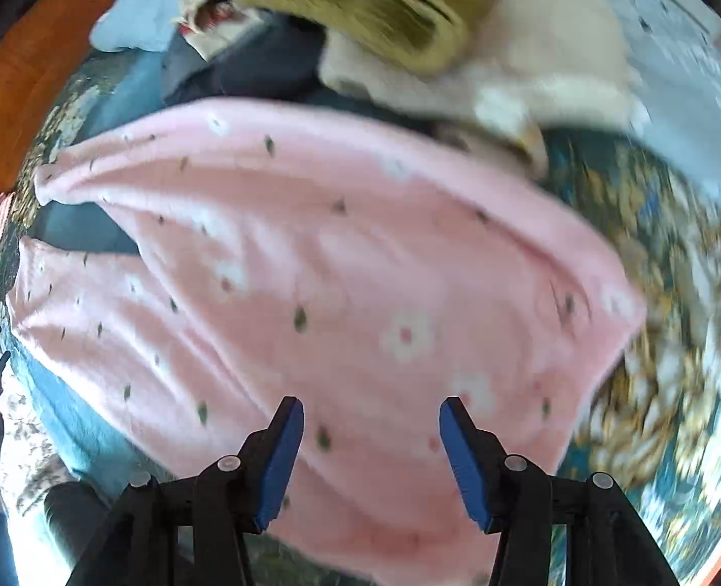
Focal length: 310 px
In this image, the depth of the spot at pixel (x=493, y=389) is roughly 19.6 centimeters.
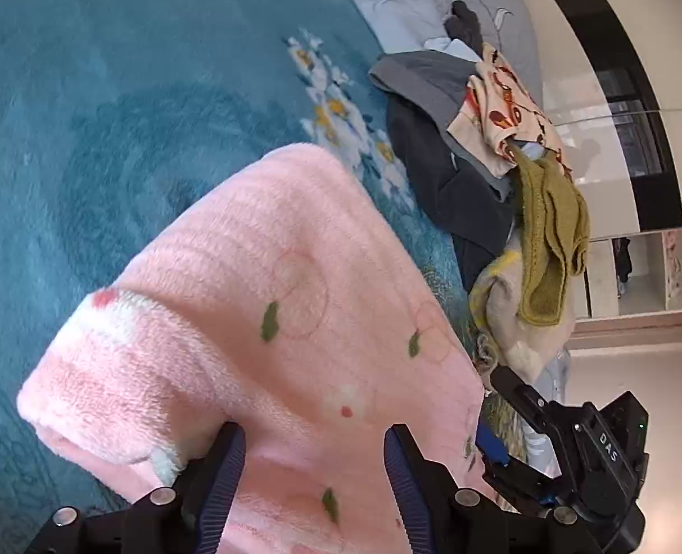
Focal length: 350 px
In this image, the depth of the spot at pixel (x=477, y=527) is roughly 5.7 centimeters.
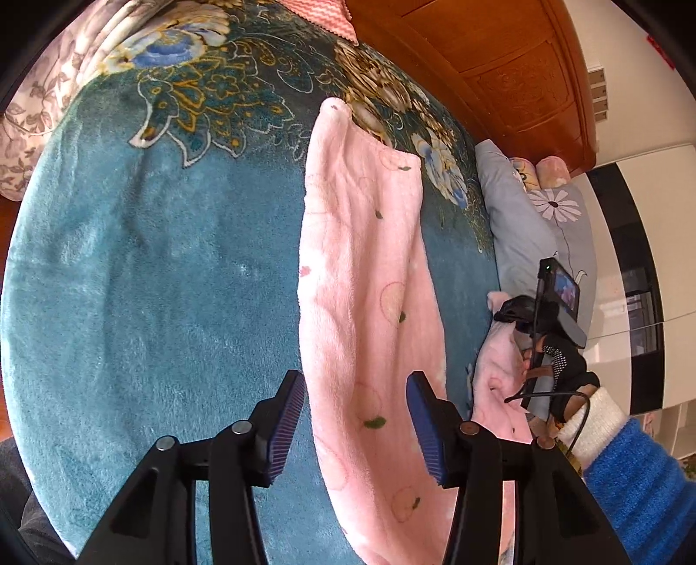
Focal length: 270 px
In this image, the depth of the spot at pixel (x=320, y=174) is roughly 20.4 centimeters.
